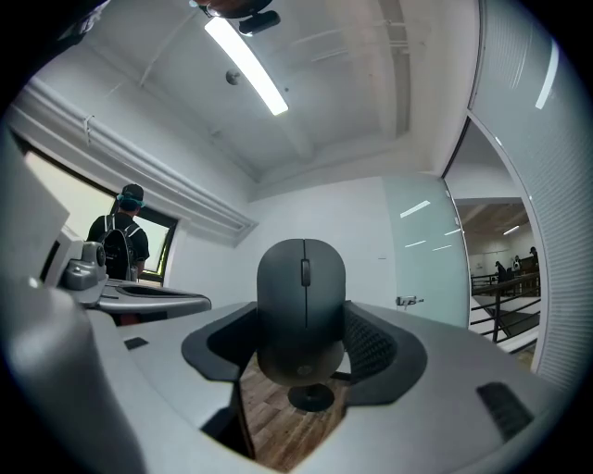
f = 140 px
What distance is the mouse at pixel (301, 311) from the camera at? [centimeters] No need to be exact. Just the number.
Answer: 9
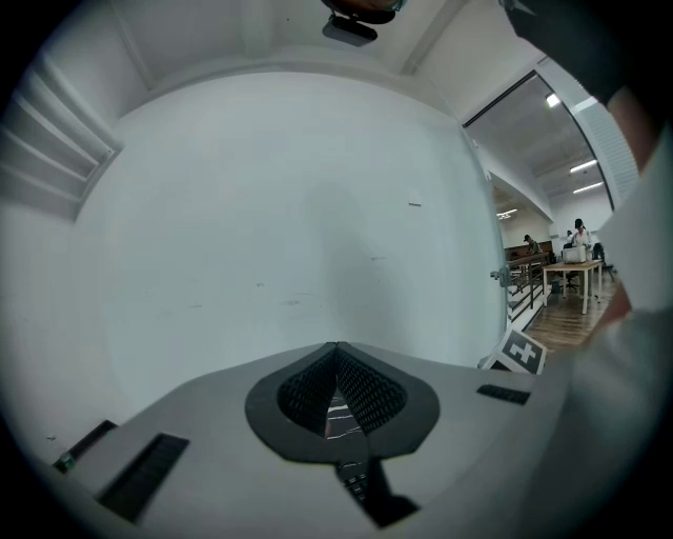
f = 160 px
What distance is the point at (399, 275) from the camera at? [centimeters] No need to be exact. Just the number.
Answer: 71
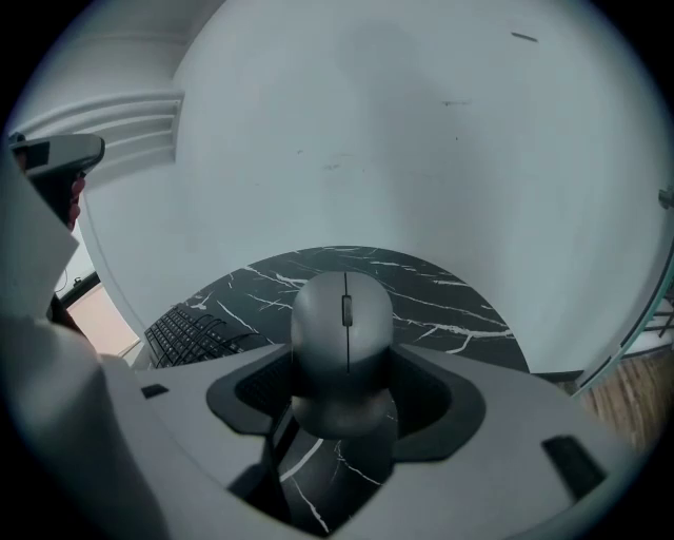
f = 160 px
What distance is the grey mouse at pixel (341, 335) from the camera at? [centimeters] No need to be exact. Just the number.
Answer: 9
